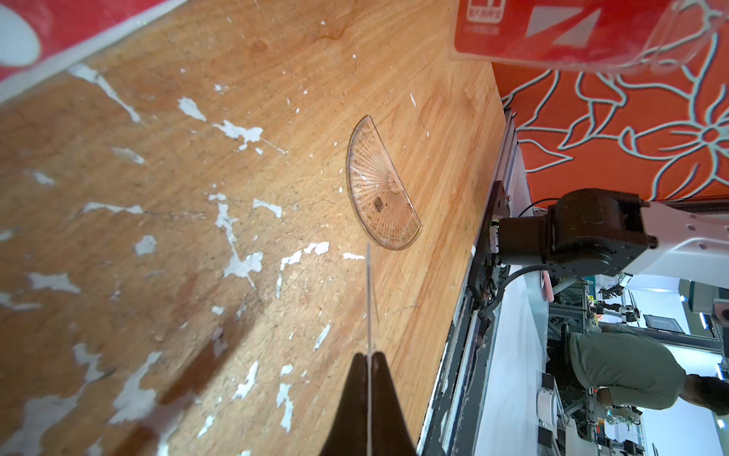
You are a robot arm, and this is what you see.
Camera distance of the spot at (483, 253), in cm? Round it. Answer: roughly 33 cm
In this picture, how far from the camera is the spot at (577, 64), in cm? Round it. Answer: roughly 12 cm
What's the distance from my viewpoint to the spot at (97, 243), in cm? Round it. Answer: roughly 8 cm
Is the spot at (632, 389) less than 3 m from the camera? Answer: yes
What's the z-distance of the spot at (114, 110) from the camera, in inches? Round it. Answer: roughly 3 in
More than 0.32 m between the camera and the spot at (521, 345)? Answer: yes
